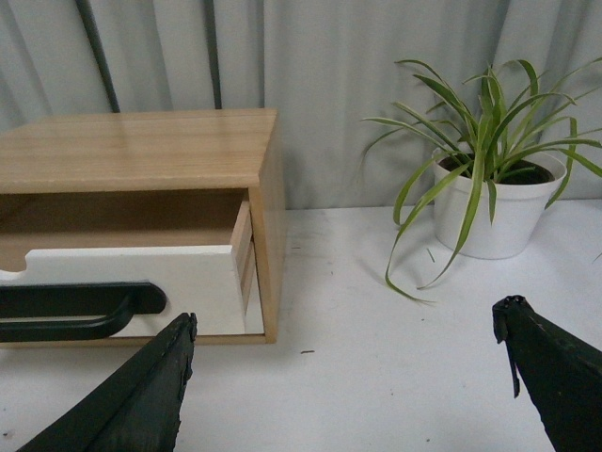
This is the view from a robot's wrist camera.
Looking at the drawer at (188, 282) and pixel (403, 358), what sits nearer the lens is the drawer at (188, 282).
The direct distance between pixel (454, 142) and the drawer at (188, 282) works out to 53.0 centimeters.
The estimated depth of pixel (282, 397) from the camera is 37.3 centimeters.
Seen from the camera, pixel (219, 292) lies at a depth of 26.4 centimeters.
